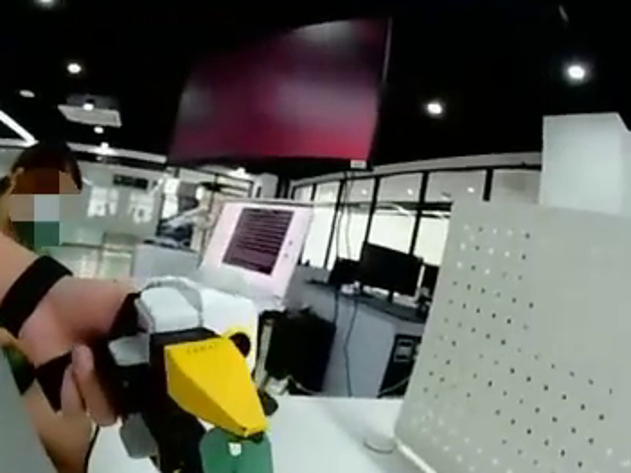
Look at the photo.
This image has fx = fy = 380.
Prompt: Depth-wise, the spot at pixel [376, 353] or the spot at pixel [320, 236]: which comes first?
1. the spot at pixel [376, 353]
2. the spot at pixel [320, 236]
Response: 1. the spot at pixel [376, 353]

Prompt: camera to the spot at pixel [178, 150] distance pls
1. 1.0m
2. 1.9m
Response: 1. 1.0m

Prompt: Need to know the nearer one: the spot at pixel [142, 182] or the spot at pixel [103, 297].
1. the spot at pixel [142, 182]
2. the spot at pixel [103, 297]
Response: 2. the spot at pixel [103, 297]

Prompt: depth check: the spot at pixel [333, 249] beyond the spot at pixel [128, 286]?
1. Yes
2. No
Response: 1. Yes

